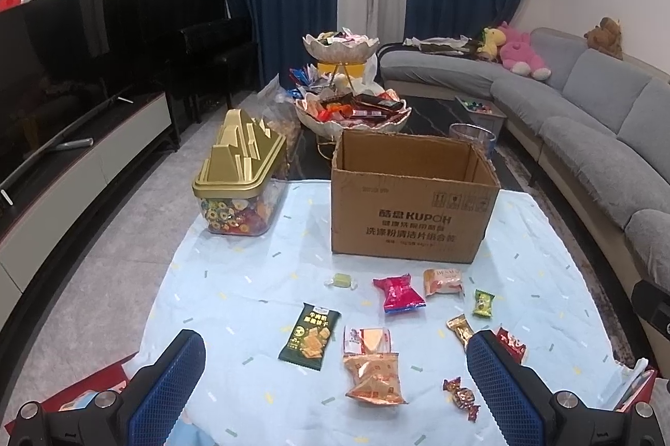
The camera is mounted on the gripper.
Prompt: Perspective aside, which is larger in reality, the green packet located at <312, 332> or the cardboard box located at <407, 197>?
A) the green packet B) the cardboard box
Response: B

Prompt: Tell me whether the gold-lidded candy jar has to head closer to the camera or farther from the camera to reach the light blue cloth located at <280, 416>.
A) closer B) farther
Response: A

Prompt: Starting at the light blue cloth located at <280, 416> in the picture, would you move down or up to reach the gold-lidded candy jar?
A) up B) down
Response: A

